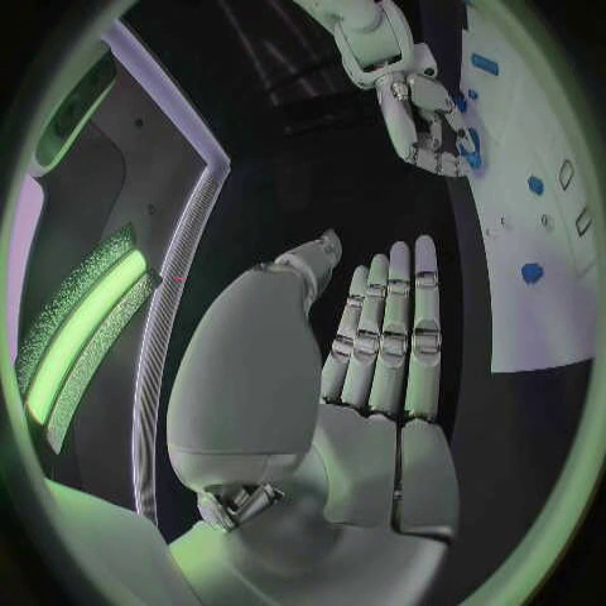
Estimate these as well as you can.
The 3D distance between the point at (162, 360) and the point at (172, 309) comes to 35.4 cm.
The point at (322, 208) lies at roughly 85.1 cm from the camera.
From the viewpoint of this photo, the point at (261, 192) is 110.1 cm away.
